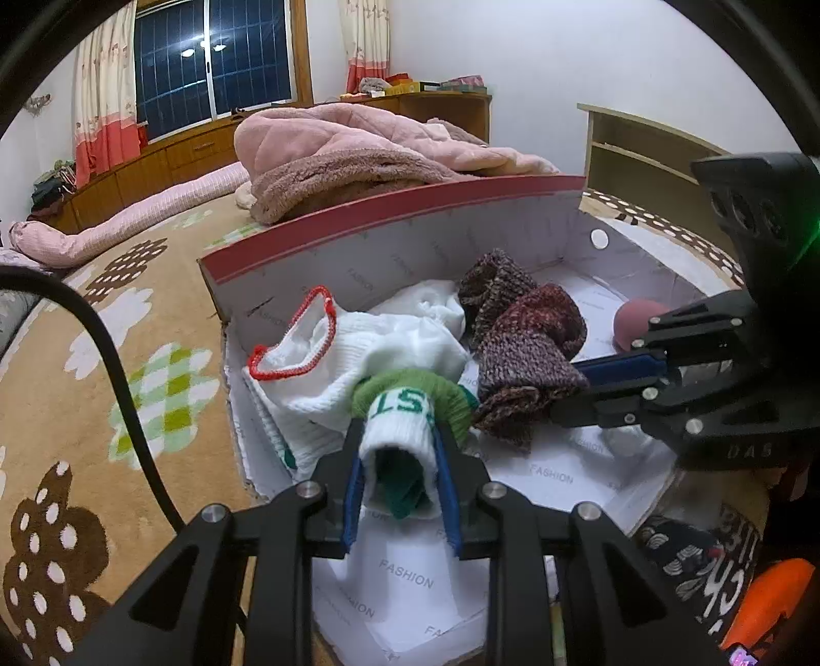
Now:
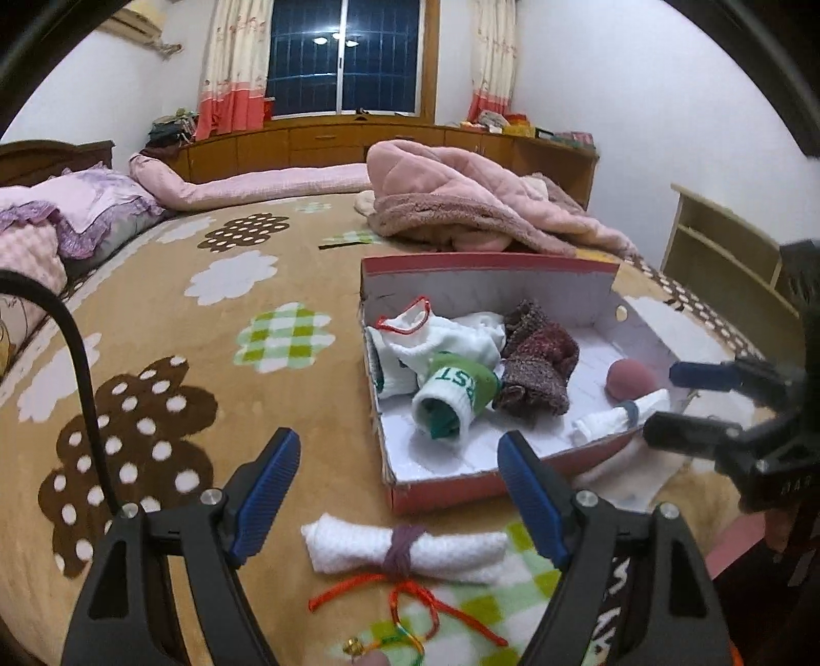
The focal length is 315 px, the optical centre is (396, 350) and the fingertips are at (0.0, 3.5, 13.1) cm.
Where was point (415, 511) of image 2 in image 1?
out of view
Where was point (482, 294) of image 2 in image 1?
[411, 257]
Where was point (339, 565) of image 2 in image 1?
out of view
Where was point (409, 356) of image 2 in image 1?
[319, 412]
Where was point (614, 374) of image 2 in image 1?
[626, 327]
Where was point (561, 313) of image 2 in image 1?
[524, 254]
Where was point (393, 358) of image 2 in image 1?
[296, 419]
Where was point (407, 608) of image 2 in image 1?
out of view
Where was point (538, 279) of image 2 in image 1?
[487, 216]
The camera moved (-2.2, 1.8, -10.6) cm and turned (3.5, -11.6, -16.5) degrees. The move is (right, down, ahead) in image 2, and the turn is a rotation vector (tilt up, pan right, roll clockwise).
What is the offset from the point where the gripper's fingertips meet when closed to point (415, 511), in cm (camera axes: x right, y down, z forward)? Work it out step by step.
In image 1: out of view, so can't triangulate
Depth ≈ 16.9 cm
Right of the camera ≈ 1.1 cm
Down from the camera ≈ 9.6 cm
Offset = (right, down, depth) - fingertips = (1.1, 9.6, 16.9) - (0.0, 3.5, 13.1) = (1.1, 6.1, 3.8) cm
Between the fingers? no
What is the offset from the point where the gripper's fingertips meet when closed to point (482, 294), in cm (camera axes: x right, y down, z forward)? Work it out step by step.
In image 1: (411, 257)
Lens distortion: too large to triangulate
Depth ≈ 28.1 cm
Right of the camera ≈ 8.0 cm
Down from the camera ≈ -5.2 cm
Offset = (right, down, depth) - fingertips = (8.0, -5.2, 28.1) - (0.0, 3.5, 13.1) = (8.0, -8.7, 15.0) cm
Between the fingers? no
